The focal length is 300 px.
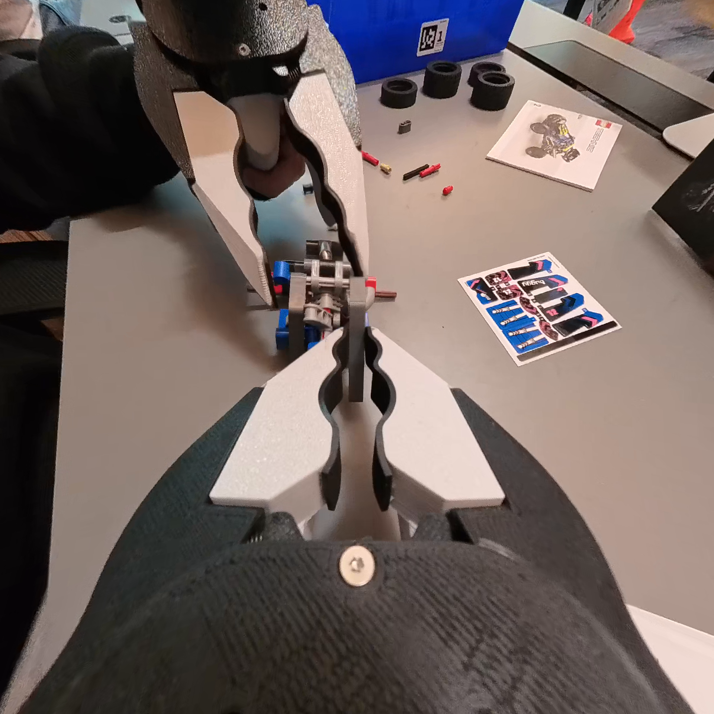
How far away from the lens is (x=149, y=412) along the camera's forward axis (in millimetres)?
178

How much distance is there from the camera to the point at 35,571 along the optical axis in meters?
0.169

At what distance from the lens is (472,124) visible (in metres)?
0.338

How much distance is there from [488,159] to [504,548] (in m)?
0.360

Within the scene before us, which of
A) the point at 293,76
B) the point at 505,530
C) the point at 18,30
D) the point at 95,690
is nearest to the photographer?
the point at 95,690

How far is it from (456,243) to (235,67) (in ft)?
0.591

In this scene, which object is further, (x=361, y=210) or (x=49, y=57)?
(x=49, y=57)

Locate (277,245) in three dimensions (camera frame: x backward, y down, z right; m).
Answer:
(-0.245, -0.091, -0.065)

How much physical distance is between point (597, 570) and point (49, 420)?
0.987 feet

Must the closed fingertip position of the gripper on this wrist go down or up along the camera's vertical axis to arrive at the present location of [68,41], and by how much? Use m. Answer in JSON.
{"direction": "up", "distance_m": 0.193}

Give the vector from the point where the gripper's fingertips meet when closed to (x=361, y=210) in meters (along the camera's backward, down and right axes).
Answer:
(-0.005, -0.062, 0.002)

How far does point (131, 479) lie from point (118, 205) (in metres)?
0.246

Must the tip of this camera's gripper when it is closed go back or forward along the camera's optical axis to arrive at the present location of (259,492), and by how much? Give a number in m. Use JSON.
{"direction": "back", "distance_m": 0.088}

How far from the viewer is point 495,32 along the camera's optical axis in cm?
40.7

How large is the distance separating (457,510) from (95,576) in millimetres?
177

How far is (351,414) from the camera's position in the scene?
0.178m

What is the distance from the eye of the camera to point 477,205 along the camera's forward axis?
0.271 meters

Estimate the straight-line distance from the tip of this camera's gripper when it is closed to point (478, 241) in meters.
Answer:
0.161

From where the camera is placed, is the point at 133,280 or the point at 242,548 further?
the point at 133,280

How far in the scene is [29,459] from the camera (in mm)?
186

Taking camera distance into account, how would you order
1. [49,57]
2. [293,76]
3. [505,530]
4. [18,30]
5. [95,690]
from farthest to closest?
[18,30], [49,57], [293,76], [505,530], [95,690]

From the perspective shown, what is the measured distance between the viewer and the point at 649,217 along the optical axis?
0.263 metres

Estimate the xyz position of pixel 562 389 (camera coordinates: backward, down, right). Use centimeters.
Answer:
(-18.6, 2.0, 12.7)

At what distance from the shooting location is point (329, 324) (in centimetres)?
15.4

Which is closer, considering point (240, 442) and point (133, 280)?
point (240, 442)

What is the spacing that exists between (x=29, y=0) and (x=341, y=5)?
111.6 centimetres

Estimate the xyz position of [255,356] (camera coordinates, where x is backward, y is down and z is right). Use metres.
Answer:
(-0.196, -0.001, -0.067)
